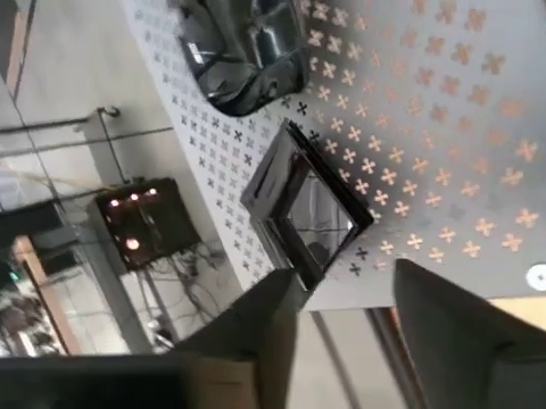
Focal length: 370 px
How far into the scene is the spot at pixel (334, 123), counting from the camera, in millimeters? 173 millimeters.
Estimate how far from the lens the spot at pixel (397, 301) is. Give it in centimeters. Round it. 10 centimeters.
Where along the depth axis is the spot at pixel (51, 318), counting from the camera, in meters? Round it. 1.95 meters.
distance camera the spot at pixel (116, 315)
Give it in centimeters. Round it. 221 centimeters.
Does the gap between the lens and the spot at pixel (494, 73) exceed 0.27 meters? No.
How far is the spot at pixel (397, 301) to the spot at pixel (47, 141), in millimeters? 3973 millimeters.
